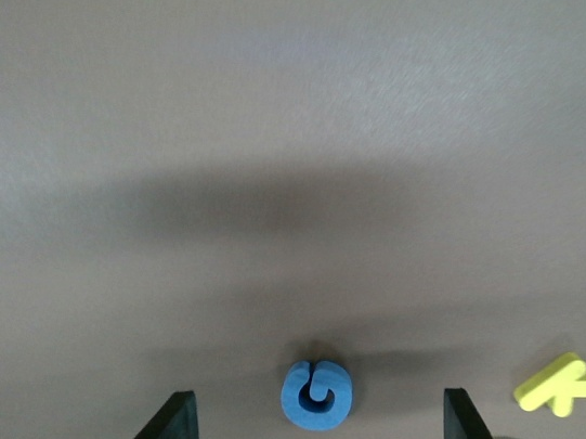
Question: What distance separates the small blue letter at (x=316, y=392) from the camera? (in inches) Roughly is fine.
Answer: 7

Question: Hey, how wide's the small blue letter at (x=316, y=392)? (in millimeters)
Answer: 31

